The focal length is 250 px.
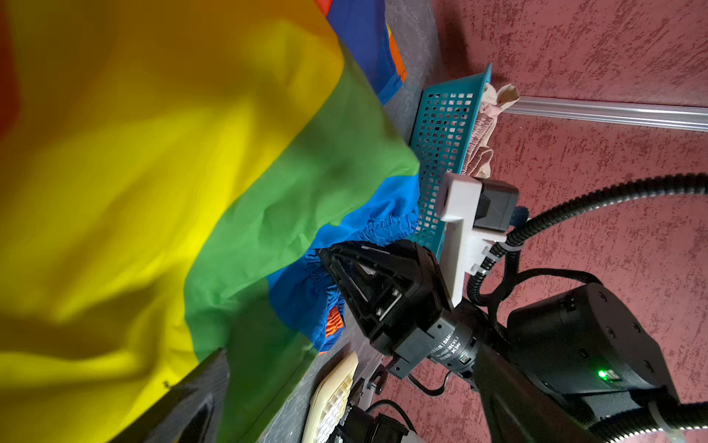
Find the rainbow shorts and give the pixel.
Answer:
(291, 199)

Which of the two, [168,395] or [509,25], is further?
[509,25]

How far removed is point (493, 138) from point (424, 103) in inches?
14.55

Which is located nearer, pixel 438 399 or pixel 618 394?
pixel 618 394

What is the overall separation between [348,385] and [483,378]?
0.43m

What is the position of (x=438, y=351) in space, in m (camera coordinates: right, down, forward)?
(0.068, 0.095, 0.193)

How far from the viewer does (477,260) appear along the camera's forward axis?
19.2 centimetres

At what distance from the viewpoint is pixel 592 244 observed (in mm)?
614

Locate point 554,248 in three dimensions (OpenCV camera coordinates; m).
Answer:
(0.527, 0.069, 0.645)

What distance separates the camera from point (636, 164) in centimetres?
58.3

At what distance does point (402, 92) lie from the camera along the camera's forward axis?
383mm

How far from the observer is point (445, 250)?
197 millimetres

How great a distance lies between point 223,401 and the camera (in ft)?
0.30

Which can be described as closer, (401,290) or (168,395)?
(168,395)

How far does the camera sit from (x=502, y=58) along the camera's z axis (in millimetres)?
530

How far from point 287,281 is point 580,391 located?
0.22 m

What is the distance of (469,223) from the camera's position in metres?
0.18

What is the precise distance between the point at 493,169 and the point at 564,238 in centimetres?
23.8
